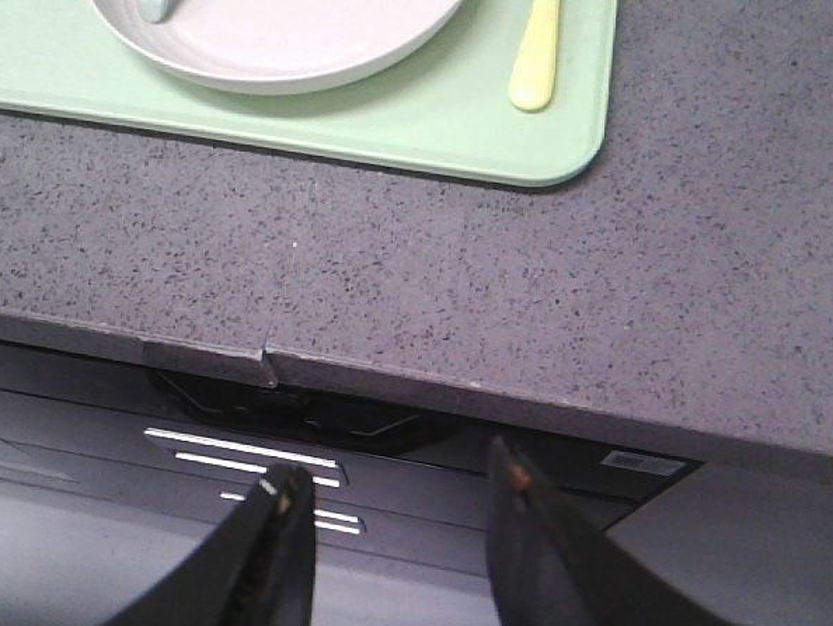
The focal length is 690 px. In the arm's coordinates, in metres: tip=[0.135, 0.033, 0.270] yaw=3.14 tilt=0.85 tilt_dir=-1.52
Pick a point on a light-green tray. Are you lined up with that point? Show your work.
Light-green tray: pixel (436, 112)
Spot straight below the gripper: (428, 614)
Offset right in the image: about 0.016 m
Offset up in the image: about 0.242 m
Image right, in the arm's axes = (cos(yaw), sin(yaw)) = (cos(3.14), sin(3.14)) = (-1.000, 0.002)
Image up, in the arm's axes = (-sin(yaw), cos(yaw)) = (-0.002, -1.000)
Move = offset right * image right + offset up * image up = 0.016 * (-1.000, 0.002) + 0.242 * (-0.002, -1.000) = (-0.016, -0.242) m
New position = tip + move = (0.135, 0.033) + (-0.016, -0.242) = (0.119, -0.209) m
Distance to move = sqrt((-0.016)^2 + (-0.242)^2) = 0.243 m
Lined up (within 0.02 m)? 0.243 >= 0.02, so no
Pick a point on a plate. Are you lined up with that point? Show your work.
Plate: pixel (230, 45)
Spot straight below the gripper: (428, 614)
Offset right in the image: about -0.096 m
Offset up in the image: about 0.294 m
Image right, in the arm's axes = (cos(yaw), sin(yaw)) = (cos(3.14), sin(3.14)) = (-1.000, 0.002)
Image up, in the arm's axes = (-sin(yaw), cos(yaw)) = (-0.002, -1.000)
Move = offset right * image right + offset up * image up = -0.096 * (-1.000, 0.002) + 0.294 * (-0.002, -1.000) = (0.095, -0.294) m
New position = tip + move = (0.135, 0.033) + (0.095, -0.294) = (0.230, -0.261) m
Distance to move = sqrt(0.095^2 + (-0.294)^2) = 0.309 m
Lined up (within 0.02 m)? 0.309 >= 0.02, so no
